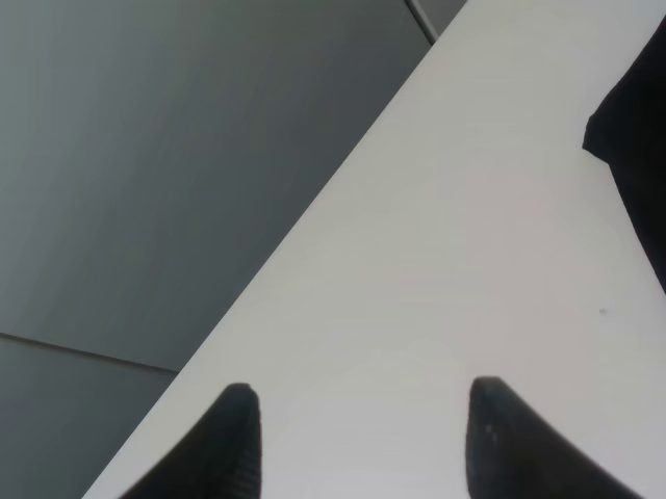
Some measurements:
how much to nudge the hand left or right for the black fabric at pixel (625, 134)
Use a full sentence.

The sideways correction needed to align the end effector with the black fabric at pixel (625, 134) is 13.3 cm to the right.

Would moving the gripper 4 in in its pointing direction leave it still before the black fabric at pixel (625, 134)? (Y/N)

Y.

